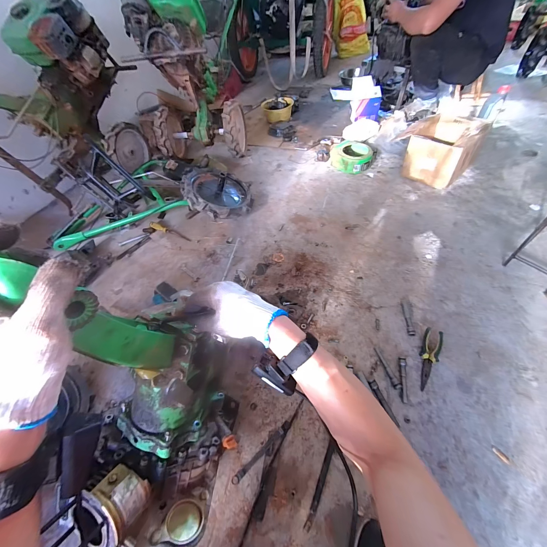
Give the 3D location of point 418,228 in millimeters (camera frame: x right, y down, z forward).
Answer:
(679, -209, 1142)

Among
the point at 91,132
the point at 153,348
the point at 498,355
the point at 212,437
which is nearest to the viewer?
the point at 153,348

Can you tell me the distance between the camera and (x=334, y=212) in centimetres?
124.7

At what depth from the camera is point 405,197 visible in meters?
1.256

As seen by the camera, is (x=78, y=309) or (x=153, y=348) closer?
(x=78, y=309)

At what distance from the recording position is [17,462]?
0.697 feet

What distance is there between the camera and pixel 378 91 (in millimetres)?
1632

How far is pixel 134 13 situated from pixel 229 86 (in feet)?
3.889

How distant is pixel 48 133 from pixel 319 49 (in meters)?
2.231

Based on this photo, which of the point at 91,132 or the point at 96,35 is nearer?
the point at 96,35

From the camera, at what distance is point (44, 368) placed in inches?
8.35

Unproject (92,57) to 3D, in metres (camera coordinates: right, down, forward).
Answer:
(-0.782, -0.934, 1.056)

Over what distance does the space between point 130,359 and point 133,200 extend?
1.209 metres

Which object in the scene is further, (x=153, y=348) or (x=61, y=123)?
(x=61, y=123)

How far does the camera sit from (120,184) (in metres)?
1.283

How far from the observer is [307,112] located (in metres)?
1.992

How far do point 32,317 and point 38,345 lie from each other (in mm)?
24

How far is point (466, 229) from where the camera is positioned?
1.109 metres

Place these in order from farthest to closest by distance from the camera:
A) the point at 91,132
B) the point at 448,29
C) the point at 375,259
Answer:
the point at 448,29 > the point at 91,132 > the point at 375,259

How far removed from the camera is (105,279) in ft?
3.388

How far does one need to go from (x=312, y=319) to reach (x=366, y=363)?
0.736 feet

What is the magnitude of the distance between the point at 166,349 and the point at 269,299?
55.4 centimetres

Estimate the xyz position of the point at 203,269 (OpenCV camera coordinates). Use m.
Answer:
(-0.297, -0.019, 1.037)
